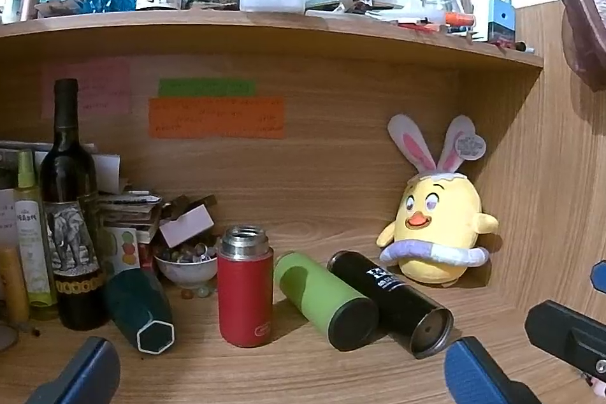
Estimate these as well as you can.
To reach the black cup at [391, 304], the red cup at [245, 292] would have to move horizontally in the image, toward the right.
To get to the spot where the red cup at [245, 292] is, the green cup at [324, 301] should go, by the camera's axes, 86 millimetres left, 13 millimetres up and 24 millimetres back.
